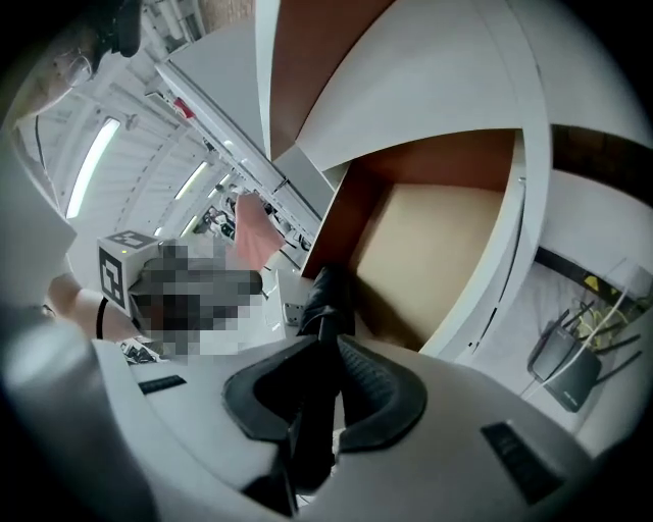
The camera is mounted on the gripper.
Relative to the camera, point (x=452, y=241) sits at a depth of 18 centimetres.
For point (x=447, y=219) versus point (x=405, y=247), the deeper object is point (x=405, y=247).
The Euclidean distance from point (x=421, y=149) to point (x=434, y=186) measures 9 centimetres.
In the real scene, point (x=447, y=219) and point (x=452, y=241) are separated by 4 centimetres, point to point.
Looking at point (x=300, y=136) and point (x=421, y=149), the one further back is point (x=300, y=136).
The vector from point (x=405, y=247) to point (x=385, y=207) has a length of 12 centimetres.
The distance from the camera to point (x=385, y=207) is 31 centimetres.
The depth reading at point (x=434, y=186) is 22 centimetres.
